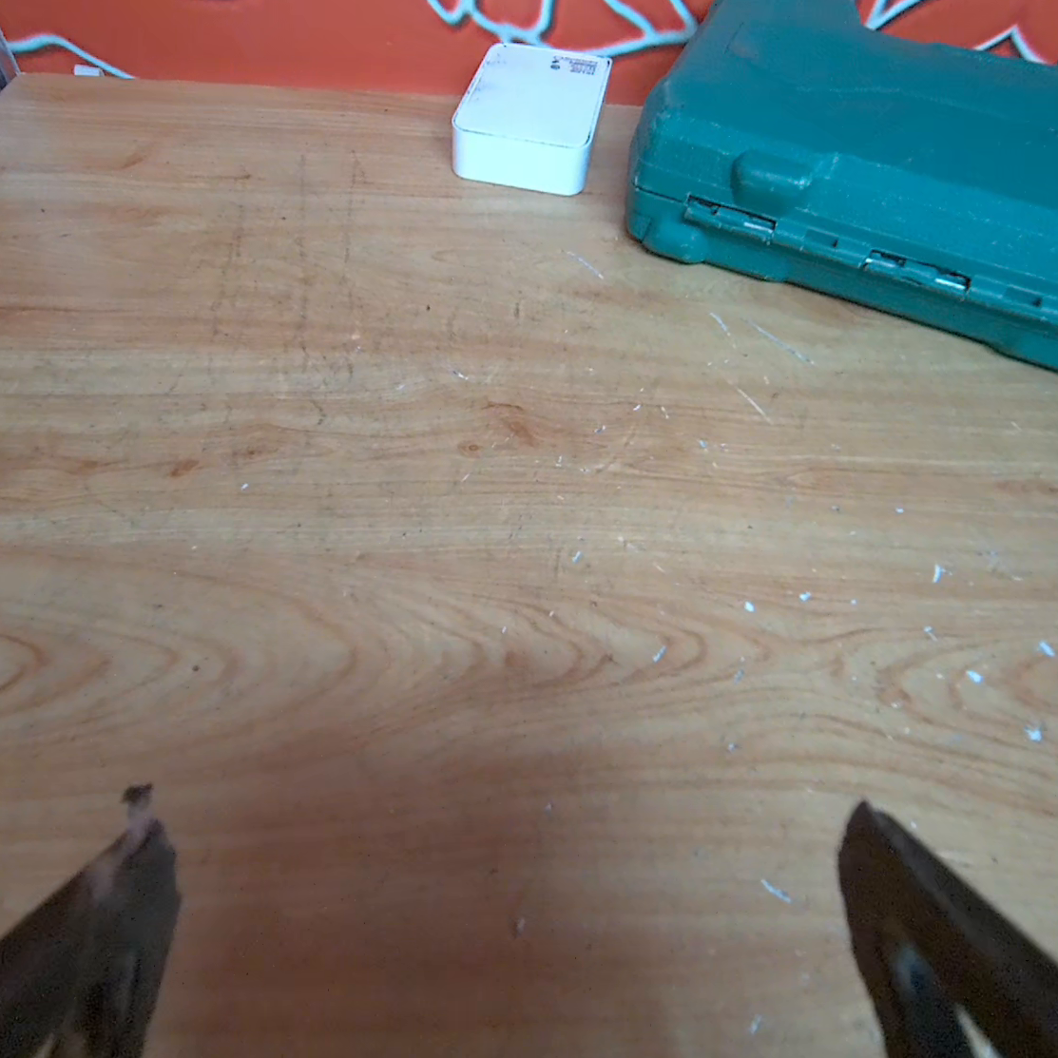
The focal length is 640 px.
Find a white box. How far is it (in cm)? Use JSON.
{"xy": [528, 125], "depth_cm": 31.3}
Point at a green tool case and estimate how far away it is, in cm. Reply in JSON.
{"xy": [948, 203], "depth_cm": 23.3}
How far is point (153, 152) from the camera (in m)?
0.334
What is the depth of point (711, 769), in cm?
16.4
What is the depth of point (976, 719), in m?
0.174
